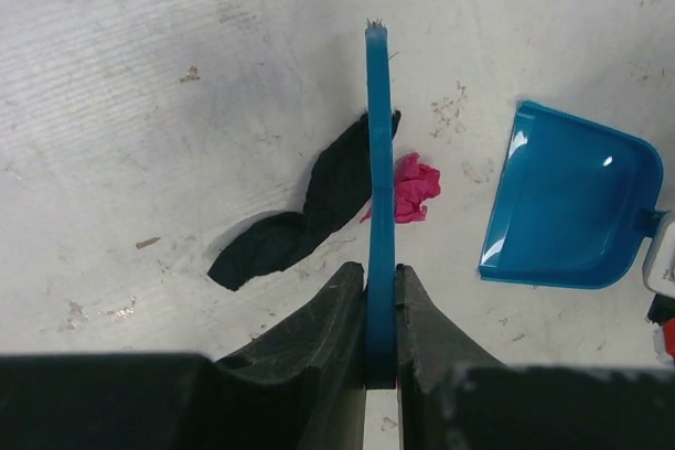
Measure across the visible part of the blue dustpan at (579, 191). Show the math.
Real span ≈ 12.6 cm
Opposite edges: (558, 285), (596, 123)
Span in pixels = √((596 - 558)² + (285 - 123)²) = 166 px
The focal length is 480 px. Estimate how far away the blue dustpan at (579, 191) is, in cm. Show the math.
Depth = focal length · real span / span in pixels = 480 · 12.6 / 166 = 36.4 cm
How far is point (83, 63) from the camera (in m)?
0.226
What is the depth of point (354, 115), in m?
0.284
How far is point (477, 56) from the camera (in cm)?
30.4
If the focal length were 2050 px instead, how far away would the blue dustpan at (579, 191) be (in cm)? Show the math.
Depth = focal length · real span / span in pixels = 2050 · 12.6 / 166 = 155.6 cm
